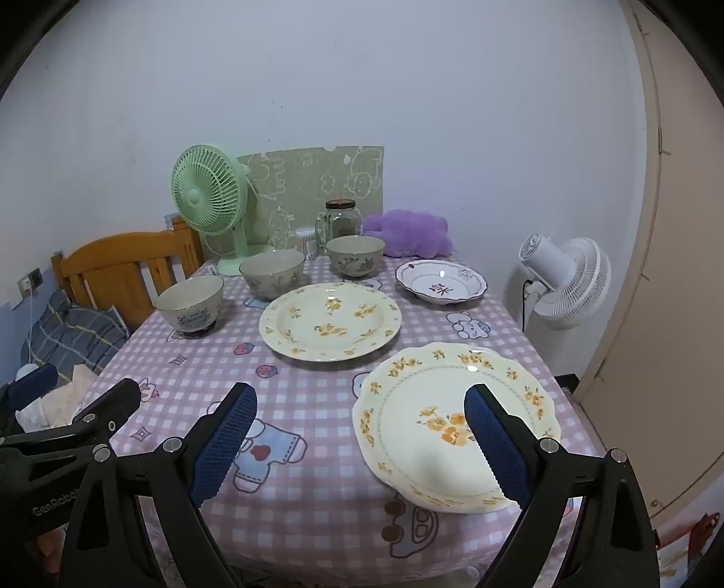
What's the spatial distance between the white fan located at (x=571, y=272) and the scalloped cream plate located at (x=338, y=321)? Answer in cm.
63.4 cm
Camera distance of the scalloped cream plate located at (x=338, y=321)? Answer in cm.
43.8 cm
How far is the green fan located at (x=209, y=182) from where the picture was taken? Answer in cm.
46.1 cm
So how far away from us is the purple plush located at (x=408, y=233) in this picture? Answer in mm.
659 mm
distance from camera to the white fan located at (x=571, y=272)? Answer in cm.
58.7 cm
